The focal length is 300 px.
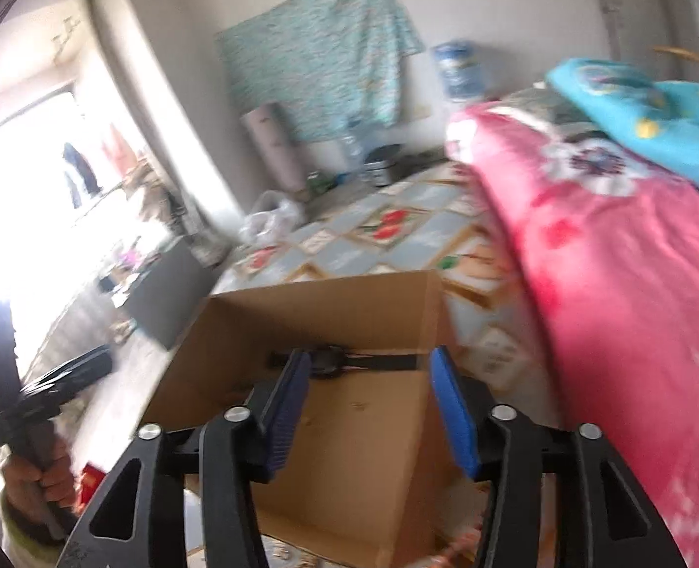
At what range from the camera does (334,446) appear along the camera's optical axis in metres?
0.254

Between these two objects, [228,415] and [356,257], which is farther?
[356,257]

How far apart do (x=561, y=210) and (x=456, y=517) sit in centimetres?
35.5

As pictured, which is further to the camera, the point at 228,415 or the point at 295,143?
the point at 295,143

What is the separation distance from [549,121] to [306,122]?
1.822m

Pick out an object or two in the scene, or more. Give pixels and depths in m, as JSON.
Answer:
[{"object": "watch", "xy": [335, 355], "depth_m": 0.317}]

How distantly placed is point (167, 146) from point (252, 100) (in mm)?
705

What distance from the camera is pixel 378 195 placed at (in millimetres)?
614

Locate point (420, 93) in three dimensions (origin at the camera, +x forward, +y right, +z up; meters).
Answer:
(1.721, 0.464, 1.301)

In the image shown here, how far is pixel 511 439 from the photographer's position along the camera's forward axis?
61 mm

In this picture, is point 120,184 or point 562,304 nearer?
point 562,304

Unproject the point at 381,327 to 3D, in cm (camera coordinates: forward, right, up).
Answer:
(29.5, 3.1, -4.3)

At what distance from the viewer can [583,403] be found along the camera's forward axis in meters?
0.200

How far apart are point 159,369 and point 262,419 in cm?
173.4

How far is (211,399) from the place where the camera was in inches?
11.65

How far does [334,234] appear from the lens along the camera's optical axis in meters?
0.567

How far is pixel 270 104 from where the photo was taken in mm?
1824

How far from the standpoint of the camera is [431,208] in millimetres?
499
